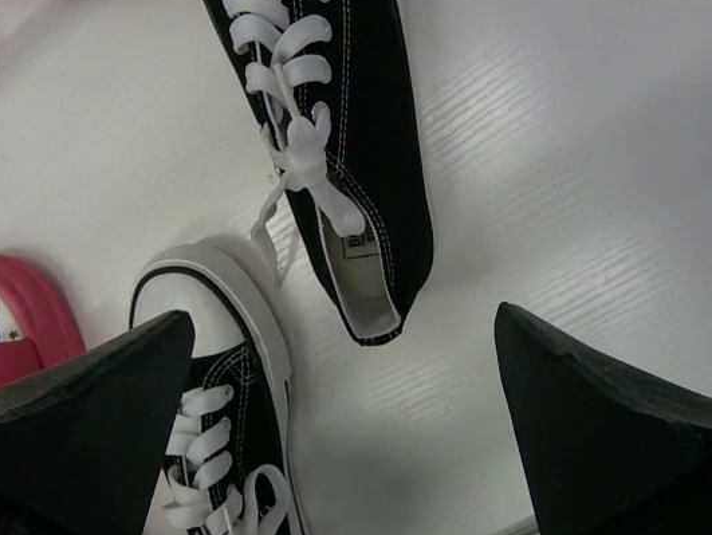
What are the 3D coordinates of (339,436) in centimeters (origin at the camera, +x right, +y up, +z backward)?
(-0.9, -9.9, -31.2)

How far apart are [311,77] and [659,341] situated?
0.717 feet

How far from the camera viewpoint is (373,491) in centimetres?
31.3

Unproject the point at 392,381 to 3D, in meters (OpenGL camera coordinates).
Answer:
(0.021, -0.064, -0.302)

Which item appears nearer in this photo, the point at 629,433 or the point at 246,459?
the point at 629,433

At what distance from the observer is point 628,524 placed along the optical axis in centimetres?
7.7

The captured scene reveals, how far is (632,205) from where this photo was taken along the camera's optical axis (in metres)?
0.27

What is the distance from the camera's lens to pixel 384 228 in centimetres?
22.8

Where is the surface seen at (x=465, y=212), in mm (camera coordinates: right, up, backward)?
(59, 29, -282)

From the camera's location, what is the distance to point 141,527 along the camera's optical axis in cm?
11.6

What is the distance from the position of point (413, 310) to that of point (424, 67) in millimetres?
130

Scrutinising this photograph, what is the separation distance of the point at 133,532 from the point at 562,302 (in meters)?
0.23

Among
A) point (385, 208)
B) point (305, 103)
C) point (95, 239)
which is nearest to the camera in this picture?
point (305, 103)

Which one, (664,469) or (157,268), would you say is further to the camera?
(157,268)

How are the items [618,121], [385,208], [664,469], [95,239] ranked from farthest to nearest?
[95,239], [618,121], [385,208], [664,469]

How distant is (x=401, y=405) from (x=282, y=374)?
2.74 inches

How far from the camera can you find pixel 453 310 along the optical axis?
0.952 ft

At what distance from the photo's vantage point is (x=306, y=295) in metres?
0.30

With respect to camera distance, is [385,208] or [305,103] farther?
[385,208]

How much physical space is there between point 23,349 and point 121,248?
77mm

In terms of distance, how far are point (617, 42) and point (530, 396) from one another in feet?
0.71

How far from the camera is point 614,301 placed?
27.3 cm

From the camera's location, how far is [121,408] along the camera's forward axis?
0.11 metres
